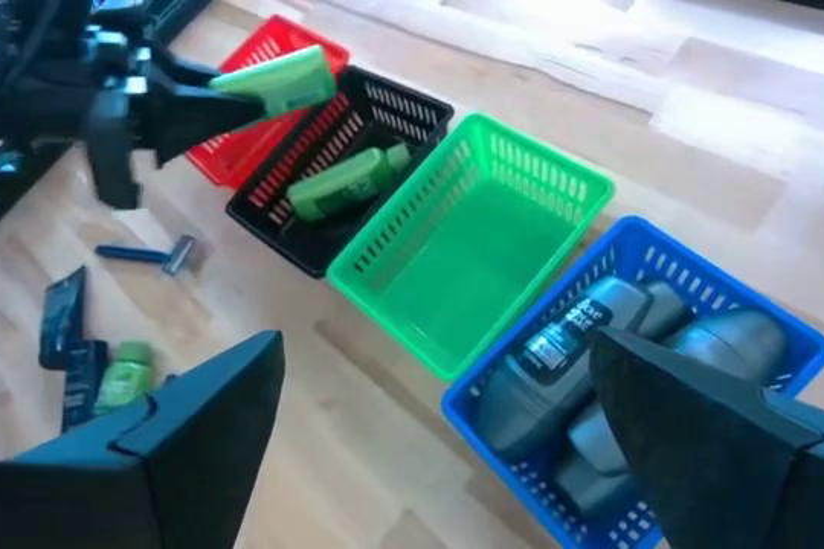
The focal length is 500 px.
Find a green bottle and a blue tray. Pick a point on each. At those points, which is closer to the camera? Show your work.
Green bottle: pixel (351, 182), depth ≈ 36.1 cm
Blue tray: pixel (637, 252), depth ≈ 28.4 cm
Depths: 28.4 < 36.1
Answer: blue tray
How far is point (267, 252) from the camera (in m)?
0.41
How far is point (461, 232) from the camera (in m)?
0.36
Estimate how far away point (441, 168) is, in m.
0.34
